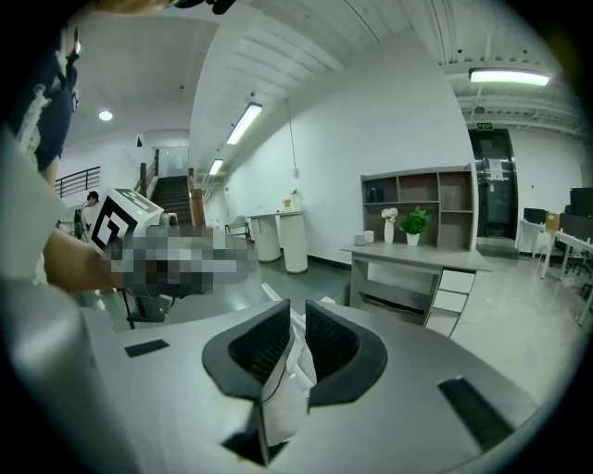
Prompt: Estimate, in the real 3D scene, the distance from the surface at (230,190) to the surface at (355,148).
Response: 411 cm

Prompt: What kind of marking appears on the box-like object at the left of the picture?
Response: It bears a bold black-and-white square pattern resembling a fiducial marker.

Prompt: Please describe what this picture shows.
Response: A wide-angle view from a gripper with two black jaws shows a bright indoor space with white walls, a desk with a shelving unit, a staircase in the background, and a person's arm at the left.

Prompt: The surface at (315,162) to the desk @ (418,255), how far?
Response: 146 cm

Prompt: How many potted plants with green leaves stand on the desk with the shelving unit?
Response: One potted plant.

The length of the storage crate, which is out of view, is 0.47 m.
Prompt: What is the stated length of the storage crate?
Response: The stated length of the storage crate is 0.47 m.

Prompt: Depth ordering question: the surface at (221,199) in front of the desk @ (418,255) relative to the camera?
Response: No

